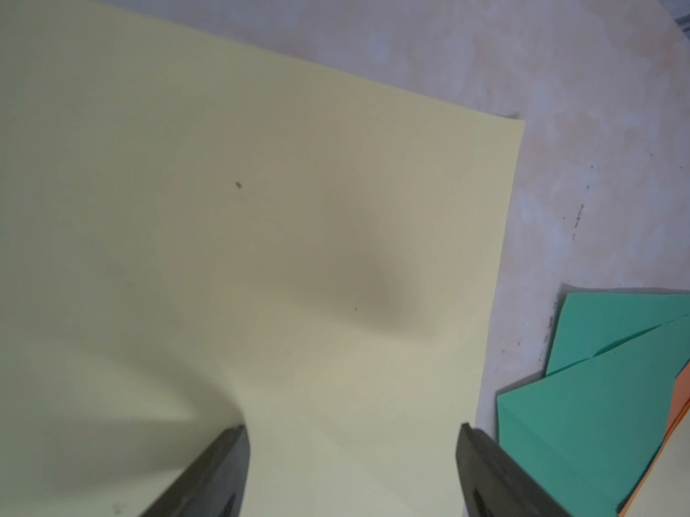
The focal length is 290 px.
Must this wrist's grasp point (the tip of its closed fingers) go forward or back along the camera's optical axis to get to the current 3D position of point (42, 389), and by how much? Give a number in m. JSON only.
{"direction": "back", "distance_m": 0.023}

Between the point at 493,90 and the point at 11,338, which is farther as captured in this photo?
the point at 493,90

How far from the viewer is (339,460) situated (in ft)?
0.35

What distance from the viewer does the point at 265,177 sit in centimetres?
8.4

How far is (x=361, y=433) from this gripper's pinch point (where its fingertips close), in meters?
0.02

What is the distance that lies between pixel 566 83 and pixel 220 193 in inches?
5.64

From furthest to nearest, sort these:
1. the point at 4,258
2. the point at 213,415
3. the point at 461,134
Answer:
1. the point at 461,134
2. the point at 213,415
3. the point at 4,258

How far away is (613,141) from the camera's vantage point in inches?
5.59

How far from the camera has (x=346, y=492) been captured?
0.363ft

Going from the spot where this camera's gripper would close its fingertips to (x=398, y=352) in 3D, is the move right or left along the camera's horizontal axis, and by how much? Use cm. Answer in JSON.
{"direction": "right", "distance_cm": 2.2}

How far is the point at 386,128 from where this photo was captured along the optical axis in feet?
0.32

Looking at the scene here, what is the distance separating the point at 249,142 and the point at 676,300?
272mm

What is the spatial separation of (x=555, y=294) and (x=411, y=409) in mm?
90

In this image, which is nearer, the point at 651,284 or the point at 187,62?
the point at 187,62

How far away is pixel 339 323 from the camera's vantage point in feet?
0.33

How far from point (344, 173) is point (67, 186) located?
7.0 centimetres

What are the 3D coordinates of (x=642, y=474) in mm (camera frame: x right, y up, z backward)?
(230, -156, -219)

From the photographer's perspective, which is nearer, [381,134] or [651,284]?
[381,134]

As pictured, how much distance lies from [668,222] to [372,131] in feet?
0.65

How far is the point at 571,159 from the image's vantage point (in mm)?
132

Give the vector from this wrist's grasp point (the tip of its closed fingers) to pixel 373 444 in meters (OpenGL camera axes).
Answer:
(0.012, -0.015, -0.019)

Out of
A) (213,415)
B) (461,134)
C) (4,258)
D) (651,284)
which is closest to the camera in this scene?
(4,258)

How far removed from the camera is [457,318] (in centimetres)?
12.1

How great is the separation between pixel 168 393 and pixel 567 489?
23.2 centimetres

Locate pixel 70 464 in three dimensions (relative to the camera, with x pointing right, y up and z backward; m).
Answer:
(-0.074, -0.052, -0.075)

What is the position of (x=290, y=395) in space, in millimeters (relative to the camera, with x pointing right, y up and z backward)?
(-18, -44, -96)

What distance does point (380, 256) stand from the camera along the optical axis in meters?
0.10
